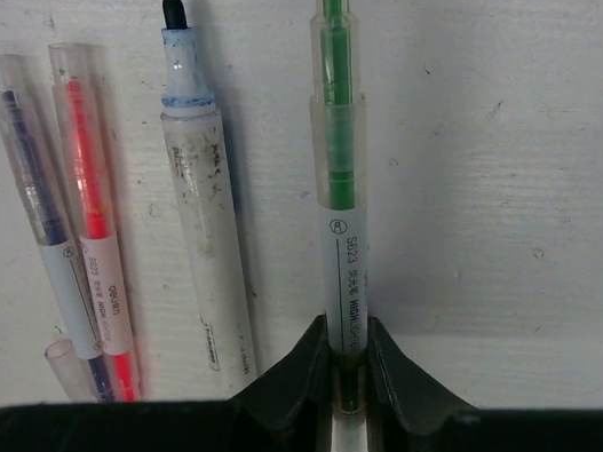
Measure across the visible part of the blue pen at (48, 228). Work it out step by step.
Physical size ≈ 1.0 cm
Opposite edges: (34, 233), (67, 222)
Apparent size = √((67 − 34)² + (233 − 222)²) = 35 px
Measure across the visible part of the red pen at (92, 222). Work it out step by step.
Physical size ≈ 1.1 cm
Opposite edges: (75, 225), (114, 219)
Apparent size = √((114 − 75)² + (225 − 219)²) = 39 px
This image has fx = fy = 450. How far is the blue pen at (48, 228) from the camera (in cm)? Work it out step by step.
Distance = focal length × physical size ÷ apparent size = 450 × 1.0 ÷ 35 = 12.9 cm
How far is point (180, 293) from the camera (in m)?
0.152
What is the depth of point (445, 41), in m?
0.105
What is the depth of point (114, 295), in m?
0.146
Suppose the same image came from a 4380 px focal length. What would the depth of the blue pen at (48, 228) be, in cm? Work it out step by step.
Distance = focal length × physical size ÷ apparent size = 4380 × 1.0 ÷ 35 = 125.1 cm
